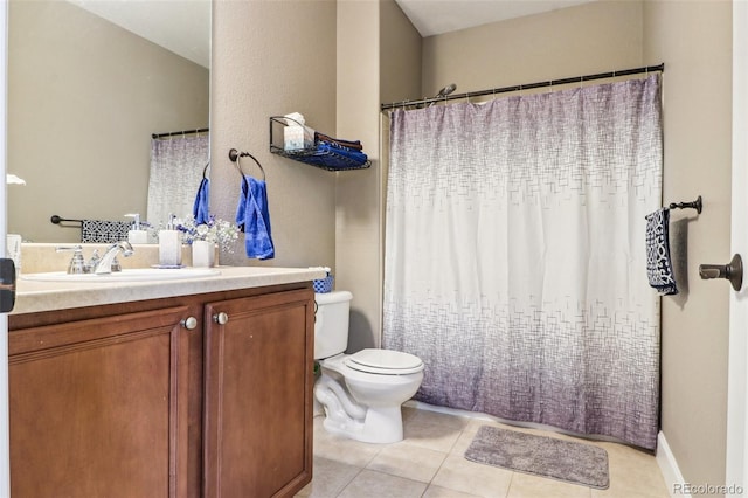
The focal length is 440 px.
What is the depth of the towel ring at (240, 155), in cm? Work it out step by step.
Edges: (229, 150), (265, 180)
True span ≈ 21.8 cm
Span in the image = sqrt((265 - 229)^2 + (180 - 150)^2) = 47 px
Depth = focal length * true span / span in the image = 440 * 21.8 / 47 = 204.1 cm
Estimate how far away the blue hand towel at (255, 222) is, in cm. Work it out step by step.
Edges: (247, 175), (258, 259)
True span ≈ 37.6 cm
Span in the image = sqrt((258 - 247)^2 + (259 - 175)^2) = 85 px
Depth = focal length * true span / span in the image = 440 * 37.6 / 85 = 194.6 cm
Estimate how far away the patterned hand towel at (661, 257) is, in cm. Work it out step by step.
Edges: (656, 210), (665, 295)
True span ≈ 33.3 cm
Span in the image = sqrt((665 - 656)^2 + (295 - 210)^2) = 85 px
Depth = focal length * true span / span in the image = 440 * 33.3 / 85 = 172.4 cm
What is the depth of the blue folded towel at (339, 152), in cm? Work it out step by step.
Edges: (316, 151), (368, 159)
True span ≈ 28.8 cm
Span in the image = sqrt((368 - 316)^2 + (159 - 151)^2) = 53 px
Depth = focal length * true span / span in the image = 440 * 28.8 / 53 = 239.1 cm
